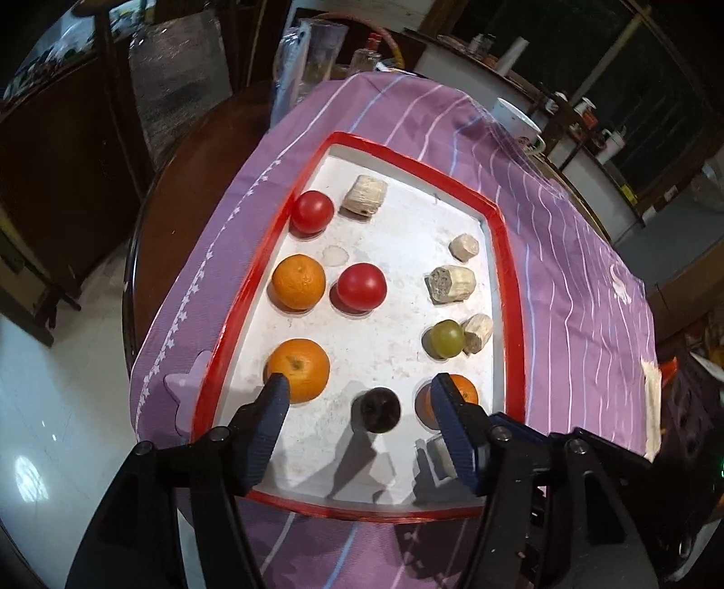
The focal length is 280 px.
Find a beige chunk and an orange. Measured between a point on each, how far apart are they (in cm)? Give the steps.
Beige chunk: at (464, 246), depth ≈ 23.8 cm
Orange: at (302, 360), depth ≈ 13.9 cm
Difference in the image plane ≈ 14.9 cm
Depth difference = 23.8 - 13.9 = 9.9 cm
Distance = sqrt(difference in the image plane^2 + depth difference^2) = sqrt(14.9^2 + 9.9^2) = 17.9 cm
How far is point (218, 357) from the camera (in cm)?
12.9
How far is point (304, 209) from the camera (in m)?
0.19
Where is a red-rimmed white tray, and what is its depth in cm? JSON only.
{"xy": [325, 469], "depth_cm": 14.2}
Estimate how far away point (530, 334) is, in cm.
24.2
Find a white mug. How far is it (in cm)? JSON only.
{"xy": [509, 115], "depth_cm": 35.1}
